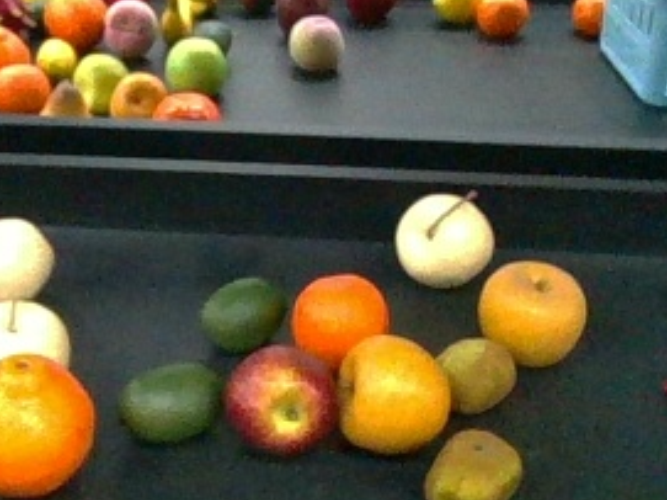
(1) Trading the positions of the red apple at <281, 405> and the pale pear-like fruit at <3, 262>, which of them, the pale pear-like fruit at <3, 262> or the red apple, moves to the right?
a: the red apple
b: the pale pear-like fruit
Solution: b
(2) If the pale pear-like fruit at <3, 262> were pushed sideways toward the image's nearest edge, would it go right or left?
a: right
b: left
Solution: b
